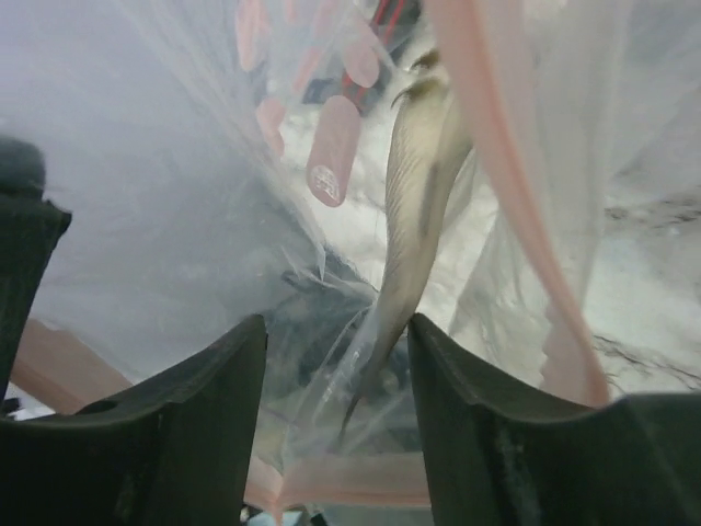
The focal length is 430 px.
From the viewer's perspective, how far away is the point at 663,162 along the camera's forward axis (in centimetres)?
19.8

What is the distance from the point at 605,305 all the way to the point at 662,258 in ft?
0.14

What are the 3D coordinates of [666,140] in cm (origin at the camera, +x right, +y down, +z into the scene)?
(14.3, -5.7, 19.4)

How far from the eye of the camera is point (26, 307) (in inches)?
2.61

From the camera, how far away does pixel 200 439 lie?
8.4 centimetres

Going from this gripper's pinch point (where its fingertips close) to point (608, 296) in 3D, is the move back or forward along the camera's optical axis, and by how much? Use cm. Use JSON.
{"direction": "forward", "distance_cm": 8.6}

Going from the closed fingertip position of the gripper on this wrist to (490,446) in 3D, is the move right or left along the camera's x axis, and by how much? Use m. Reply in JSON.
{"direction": "right", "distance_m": 0.025}

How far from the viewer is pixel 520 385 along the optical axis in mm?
83

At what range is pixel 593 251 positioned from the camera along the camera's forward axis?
9.29 inches

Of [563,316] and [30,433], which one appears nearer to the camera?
[30,433]

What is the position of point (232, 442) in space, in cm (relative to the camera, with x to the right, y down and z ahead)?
(-2.9, 4.3, 10.4)

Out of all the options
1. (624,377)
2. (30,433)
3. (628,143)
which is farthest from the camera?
(624,377)

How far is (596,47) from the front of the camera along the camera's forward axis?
0.21 m

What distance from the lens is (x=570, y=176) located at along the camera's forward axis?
234 millimetres

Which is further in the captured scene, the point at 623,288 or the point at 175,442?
the point at 623,288

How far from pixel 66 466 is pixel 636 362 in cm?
26.2

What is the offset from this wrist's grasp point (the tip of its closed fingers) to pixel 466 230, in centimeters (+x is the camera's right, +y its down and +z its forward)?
(8.8, -4.5, 16.5)

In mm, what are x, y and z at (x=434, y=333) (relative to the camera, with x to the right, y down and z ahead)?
(22, 19, 117)

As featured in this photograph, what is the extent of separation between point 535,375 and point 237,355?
22.9 cm

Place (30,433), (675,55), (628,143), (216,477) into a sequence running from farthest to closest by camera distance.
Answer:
(628,143) → (675,55) → (216,477) → (30,433)

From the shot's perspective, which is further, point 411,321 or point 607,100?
point 607,100

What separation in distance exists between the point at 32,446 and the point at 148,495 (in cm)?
2.6

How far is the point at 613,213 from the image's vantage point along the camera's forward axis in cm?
22.2

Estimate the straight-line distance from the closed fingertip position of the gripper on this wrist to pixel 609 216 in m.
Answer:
0.17

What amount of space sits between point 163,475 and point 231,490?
0.135 feet

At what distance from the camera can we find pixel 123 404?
0.07 m
